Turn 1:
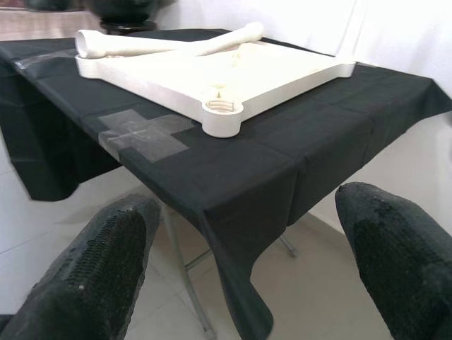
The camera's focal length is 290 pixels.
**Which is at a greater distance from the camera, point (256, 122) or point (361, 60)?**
Farther: point (361, 60)

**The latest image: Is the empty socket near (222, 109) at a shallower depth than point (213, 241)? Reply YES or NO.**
NO

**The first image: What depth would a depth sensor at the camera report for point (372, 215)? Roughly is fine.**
Around 0.08 m.

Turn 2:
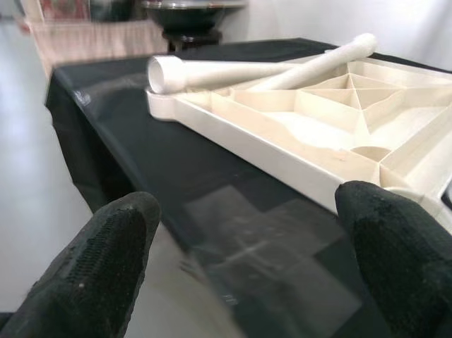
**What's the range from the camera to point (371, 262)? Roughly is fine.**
About 0.08 m from the camera.

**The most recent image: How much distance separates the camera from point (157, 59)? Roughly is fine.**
It's 0.39 m away.

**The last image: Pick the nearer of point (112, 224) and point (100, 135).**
Looks like point (112, 224).

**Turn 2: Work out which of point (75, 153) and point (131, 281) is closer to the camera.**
The nearer one is point (131, 281).

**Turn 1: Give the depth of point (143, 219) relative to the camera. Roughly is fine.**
0.09 m or so.

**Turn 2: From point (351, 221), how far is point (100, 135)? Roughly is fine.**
Roughly 0.39 m.

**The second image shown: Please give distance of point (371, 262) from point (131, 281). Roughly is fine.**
roughly 0.07 m

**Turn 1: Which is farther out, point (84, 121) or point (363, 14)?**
Probably point (363, 14).

